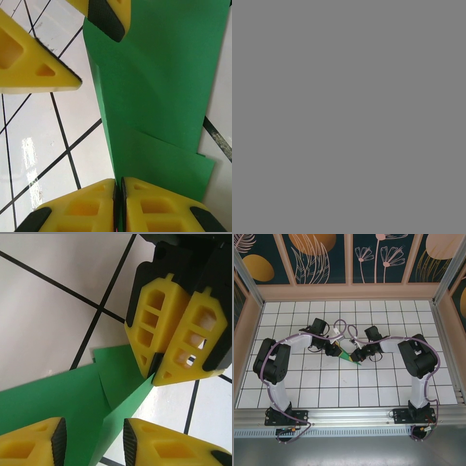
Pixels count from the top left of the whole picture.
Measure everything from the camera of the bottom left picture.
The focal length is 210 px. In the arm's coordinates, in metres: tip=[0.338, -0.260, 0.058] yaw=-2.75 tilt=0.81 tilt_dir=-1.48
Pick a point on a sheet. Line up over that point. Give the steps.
Sheet: pixel (28, 403)
Spot straight below the gripper: (72, 424)
Error right in the image ≈ -0.028 m
Error up in the image ≈ 0.013 m
Image right, in the arm's axes = (cos(yaw), sin(yaw)) = (cos(-2.75), sin(-2.75)) = (-0.924, -0.382)
Image up, in the arm's axes = (-sin(yaw), cos(yaw)) = (0.382, -0.924)
Move = error right × image right + error up × image up = -0.028 × (-0.924, -0.382) + 0.013 × (0.382, -0.924) = (0.031, -0.001) m
Target = tip + move = (0.338, -0.260) + (0.031, -0.001) = (0.369, -0.261) m
Distance to move = √(0.031² + (-0.001)²) = 0.031 m
Lined up already (within 0.02 m)? 0.031 ≥ 0.02, so no
